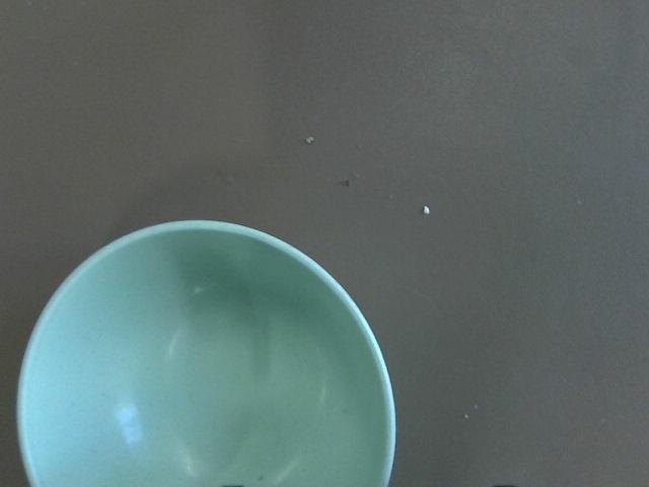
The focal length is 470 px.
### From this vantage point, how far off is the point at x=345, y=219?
210 millimetres

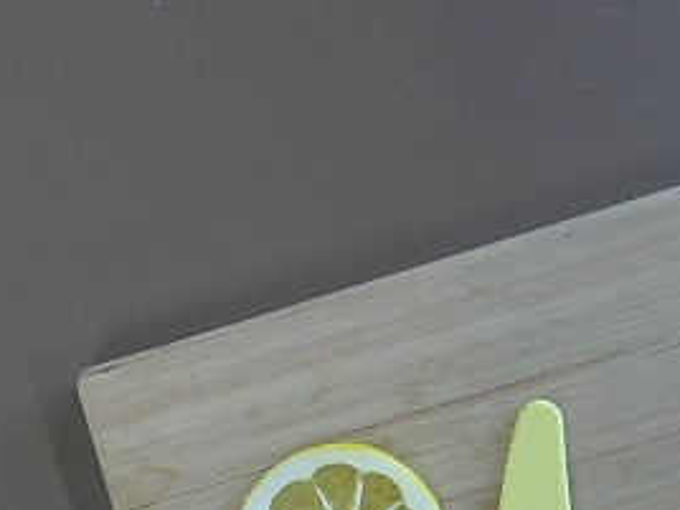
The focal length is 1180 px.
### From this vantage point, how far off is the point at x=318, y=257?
342 millimetres

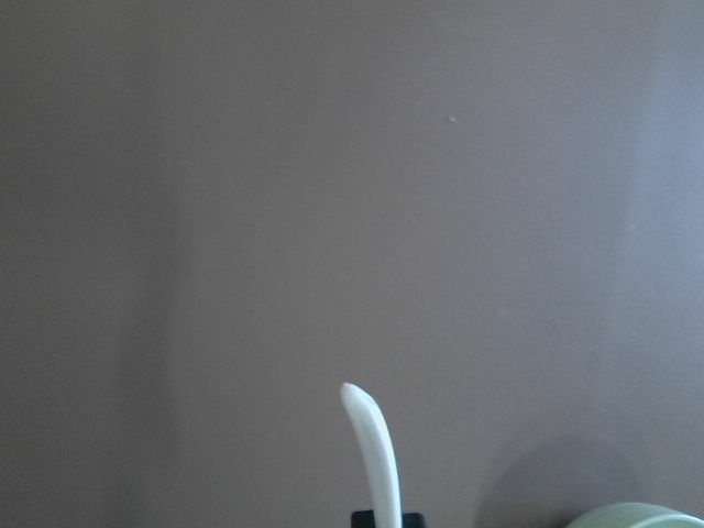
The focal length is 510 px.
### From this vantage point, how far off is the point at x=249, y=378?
278 millimetres

